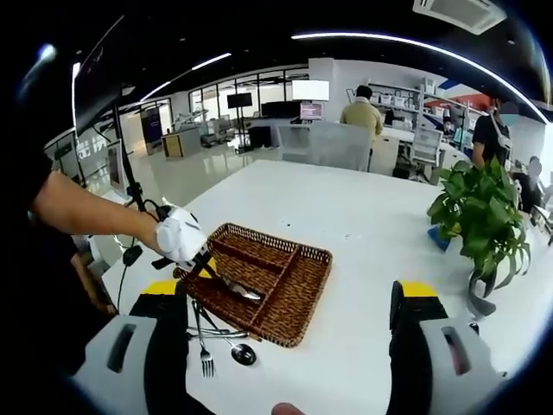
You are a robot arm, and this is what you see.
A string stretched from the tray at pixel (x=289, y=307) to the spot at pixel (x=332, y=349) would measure 5.5 inches.
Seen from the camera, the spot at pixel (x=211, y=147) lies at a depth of 208.5 inches.
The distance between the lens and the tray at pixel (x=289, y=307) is 14.3 inches.
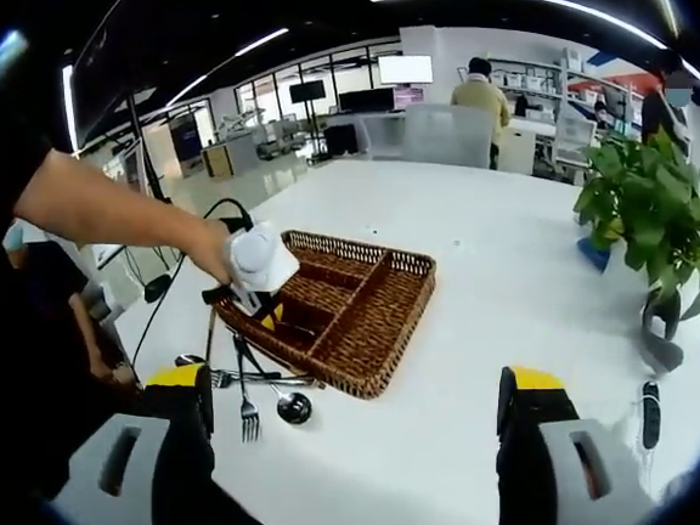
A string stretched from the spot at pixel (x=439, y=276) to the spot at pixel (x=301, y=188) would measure 26.8 inches.
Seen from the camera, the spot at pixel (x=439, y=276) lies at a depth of 18.9 inches.
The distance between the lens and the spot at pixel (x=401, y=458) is 8.8 inches.
